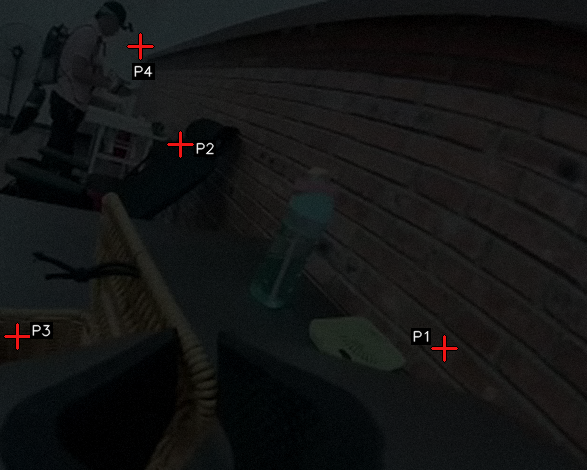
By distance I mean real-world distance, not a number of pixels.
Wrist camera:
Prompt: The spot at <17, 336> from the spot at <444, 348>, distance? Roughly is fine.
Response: 63 centimetres.

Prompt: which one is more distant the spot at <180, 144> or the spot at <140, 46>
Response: The spot at <140, 46>.

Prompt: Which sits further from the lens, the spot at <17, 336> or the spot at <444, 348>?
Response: The spot at <444, 348>.

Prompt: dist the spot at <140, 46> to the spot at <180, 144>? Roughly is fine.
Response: 342 centimetres.

